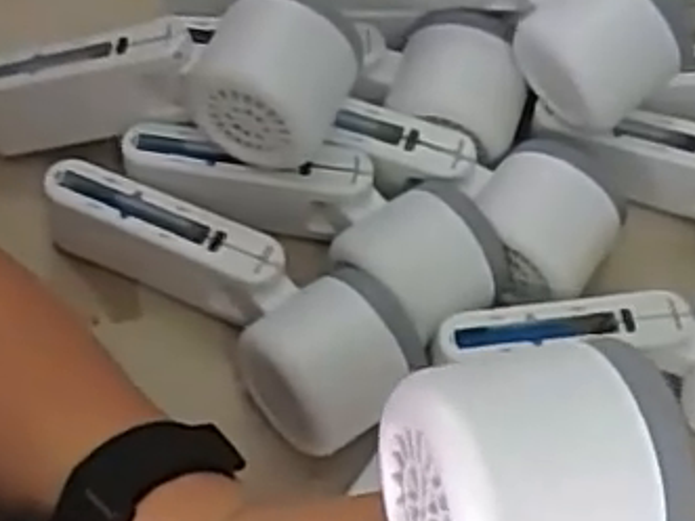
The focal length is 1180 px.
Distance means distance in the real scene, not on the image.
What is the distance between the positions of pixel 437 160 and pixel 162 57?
0.394ft

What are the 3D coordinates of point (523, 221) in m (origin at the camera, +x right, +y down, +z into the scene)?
(0.075, -0.017, 0.501)

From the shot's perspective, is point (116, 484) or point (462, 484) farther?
point (116, 484)

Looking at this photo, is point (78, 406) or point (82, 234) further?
point (82, 234)

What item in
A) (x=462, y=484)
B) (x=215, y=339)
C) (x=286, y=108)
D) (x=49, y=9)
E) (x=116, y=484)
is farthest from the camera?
(x=49, y=9)

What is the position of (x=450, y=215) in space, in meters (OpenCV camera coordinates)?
(0.041, -0.018, 0.471)

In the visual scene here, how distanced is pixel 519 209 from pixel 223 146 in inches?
5.04

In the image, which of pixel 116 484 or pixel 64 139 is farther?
pixel 64 139

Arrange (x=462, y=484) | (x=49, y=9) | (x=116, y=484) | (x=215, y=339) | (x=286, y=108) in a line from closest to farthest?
(x=462, y=484)
(x=116, y=484)
(x=286, y=108)
(x=215, y=339)
(x=49, y=9)

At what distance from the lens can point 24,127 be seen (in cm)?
49.7

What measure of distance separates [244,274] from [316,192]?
4.9cm

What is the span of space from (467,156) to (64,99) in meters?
0.169

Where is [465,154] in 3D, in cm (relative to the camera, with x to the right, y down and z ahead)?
(4.9, -4.5, 49.7)

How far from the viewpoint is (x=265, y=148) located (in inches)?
18.40

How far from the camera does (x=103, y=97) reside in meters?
0.483

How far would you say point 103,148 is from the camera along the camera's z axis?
50.0cm

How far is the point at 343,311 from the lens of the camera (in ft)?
1.475

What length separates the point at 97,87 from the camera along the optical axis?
0.480 meters

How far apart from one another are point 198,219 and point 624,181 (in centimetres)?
19.0

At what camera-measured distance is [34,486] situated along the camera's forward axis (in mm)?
355

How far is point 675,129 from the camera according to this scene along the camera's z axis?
1.694 feet

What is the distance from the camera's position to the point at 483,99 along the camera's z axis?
0.504 metres

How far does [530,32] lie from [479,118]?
41 millimetres
